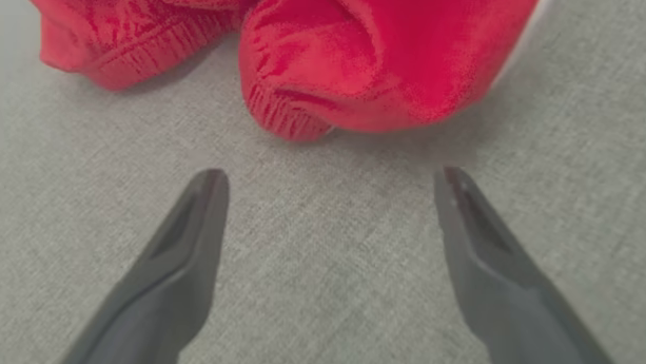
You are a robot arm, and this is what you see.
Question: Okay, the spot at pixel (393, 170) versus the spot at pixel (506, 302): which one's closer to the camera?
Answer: the spot at pixel (506, 302)

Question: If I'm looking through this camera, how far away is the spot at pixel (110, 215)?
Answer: about 18.2 centimetres

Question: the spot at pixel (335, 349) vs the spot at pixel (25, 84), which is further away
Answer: the spot at pixel (25, 84)

